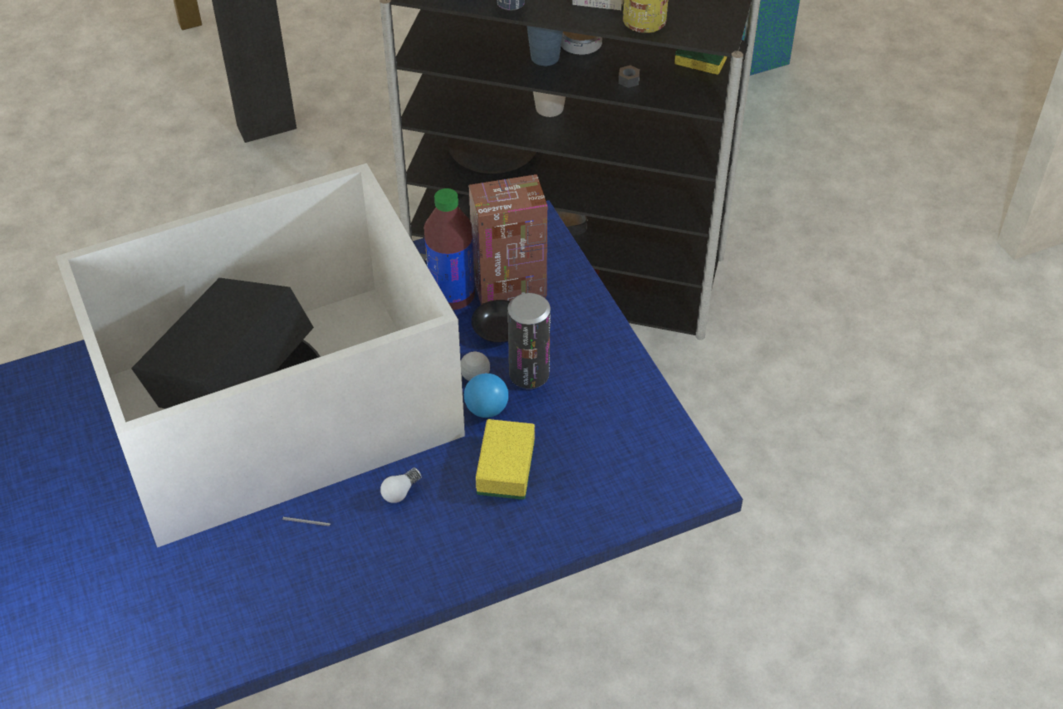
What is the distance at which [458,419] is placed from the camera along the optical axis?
1.800 metres

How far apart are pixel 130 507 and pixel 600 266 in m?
1.519

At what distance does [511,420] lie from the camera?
184.7cm

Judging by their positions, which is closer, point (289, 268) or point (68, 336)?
point (289, 268)

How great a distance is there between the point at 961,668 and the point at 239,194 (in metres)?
1.962

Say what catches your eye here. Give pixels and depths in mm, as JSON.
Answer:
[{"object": "box", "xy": [509, 237], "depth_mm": 1886}]

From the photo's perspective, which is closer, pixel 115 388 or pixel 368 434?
pixel 368 434

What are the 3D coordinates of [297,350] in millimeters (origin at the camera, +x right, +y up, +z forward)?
(-302, 5, 1855)

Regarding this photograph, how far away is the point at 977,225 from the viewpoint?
3.395 m

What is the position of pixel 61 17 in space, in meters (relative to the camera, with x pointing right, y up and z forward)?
(-1.290, 0.926, 3.940)

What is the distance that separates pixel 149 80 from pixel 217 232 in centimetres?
212.3

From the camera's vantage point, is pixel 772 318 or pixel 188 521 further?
pixel 772 318

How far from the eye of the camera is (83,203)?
3.448m

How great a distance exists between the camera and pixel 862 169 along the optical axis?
3525mm

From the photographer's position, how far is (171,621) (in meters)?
1.654

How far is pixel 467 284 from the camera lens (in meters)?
1.950

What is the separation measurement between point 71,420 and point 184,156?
1826mm

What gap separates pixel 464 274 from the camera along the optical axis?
1.932 meters
